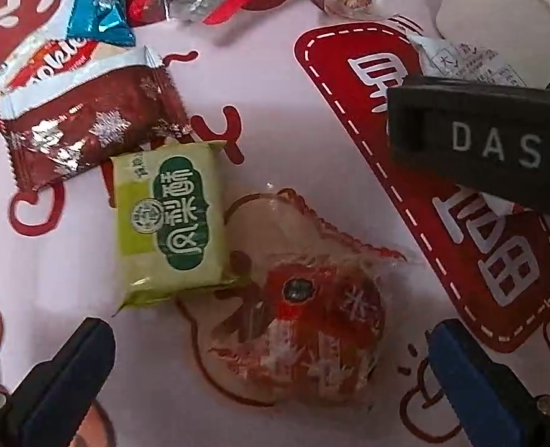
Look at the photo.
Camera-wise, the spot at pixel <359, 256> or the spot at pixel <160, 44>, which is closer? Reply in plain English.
The spot at pixel <359, 256>, I think.

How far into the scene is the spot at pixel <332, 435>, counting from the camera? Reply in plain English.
Its depth is about 12.8 cm.

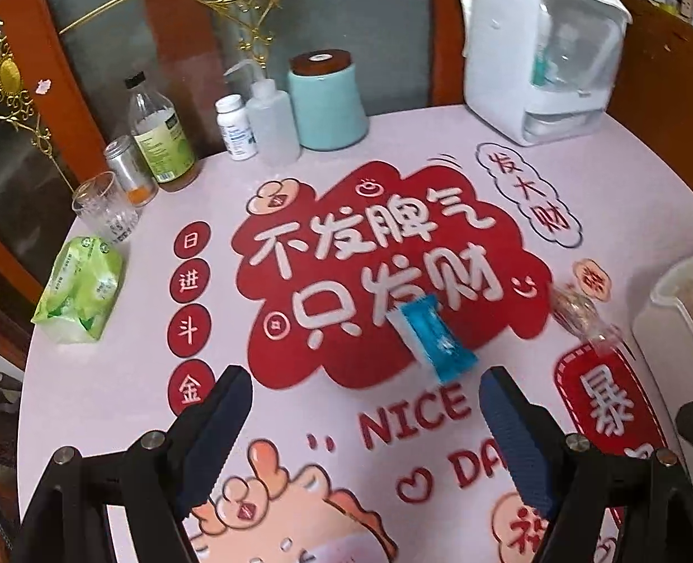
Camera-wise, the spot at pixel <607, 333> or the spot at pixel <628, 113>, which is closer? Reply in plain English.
The spot at pixel <607, 333>, I think.

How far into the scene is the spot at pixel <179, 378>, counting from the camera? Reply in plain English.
Its depth is about 30.0 cm.

